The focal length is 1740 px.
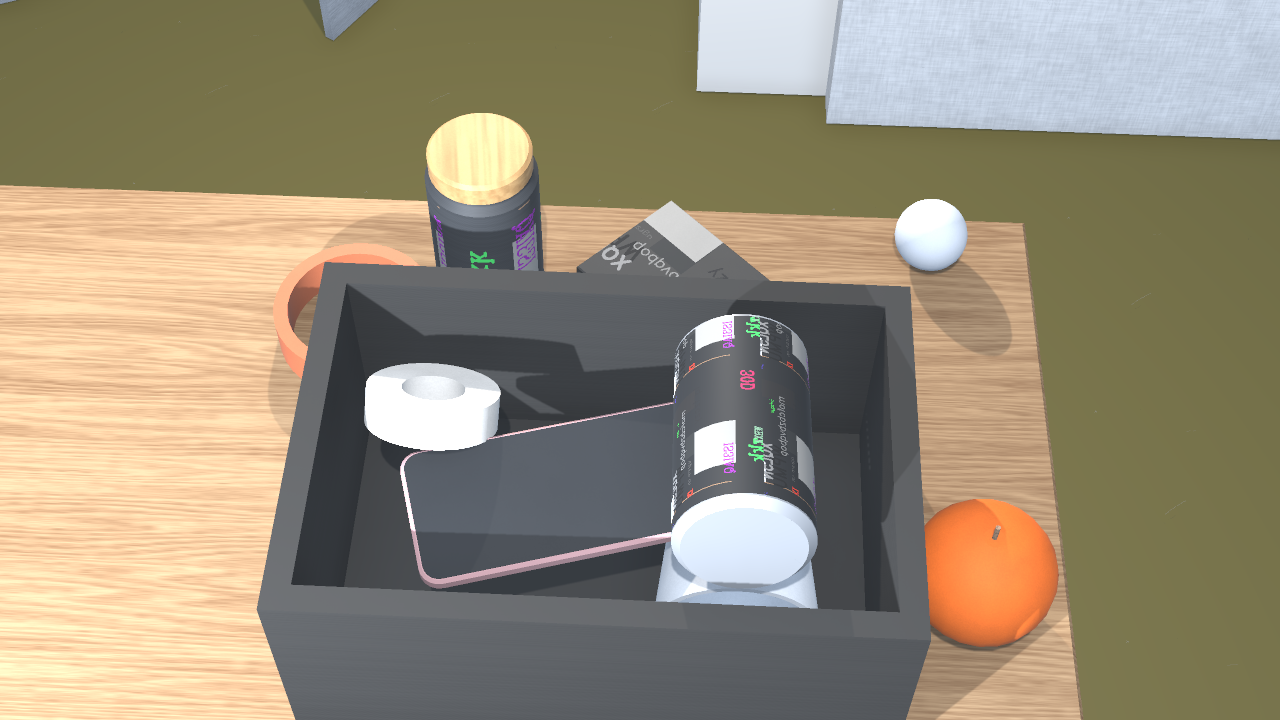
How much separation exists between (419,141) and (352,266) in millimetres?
1512

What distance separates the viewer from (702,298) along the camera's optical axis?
883 millimetres

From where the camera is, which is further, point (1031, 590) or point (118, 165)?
point (118, 165)

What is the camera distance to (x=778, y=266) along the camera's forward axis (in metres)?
1.05

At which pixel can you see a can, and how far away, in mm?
(742,453), 778 mm

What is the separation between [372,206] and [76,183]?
1387 millimetres

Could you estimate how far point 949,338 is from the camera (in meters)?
1.02

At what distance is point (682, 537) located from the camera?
777 millimetres

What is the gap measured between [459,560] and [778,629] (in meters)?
0.16

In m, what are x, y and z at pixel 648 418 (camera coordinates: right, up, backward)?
(0.004, -0.029, -0.872)

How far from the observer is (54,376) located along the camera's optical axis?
997mm

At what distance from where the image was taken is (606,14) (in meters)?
2.53

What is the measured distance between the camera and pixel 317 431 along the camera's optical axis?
2.733 feet

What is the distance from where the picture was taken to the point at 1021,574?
855 millimetres

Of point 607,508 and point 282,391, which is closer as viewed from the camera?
point 607,508

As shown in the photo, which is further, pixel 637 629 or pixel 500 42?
pixel 500 42

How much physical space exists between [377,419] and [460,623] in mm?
124

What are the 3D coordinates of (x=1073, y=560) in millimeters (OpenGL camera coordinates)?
(498, -230, -2002)
